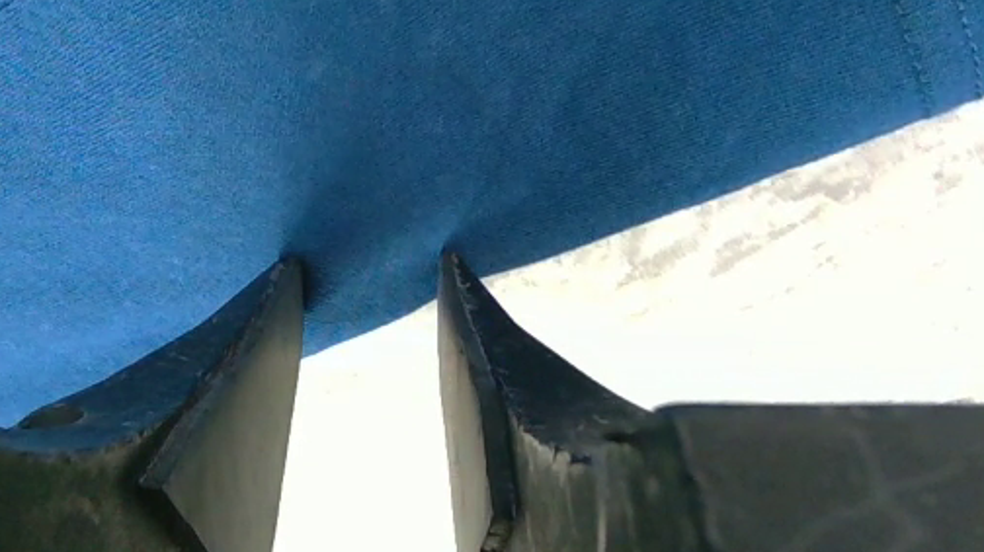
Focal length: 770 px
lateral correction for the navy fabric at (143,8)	Left: 3.2 centimetres.
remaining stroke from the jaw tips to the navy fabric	1.1 centimetres.
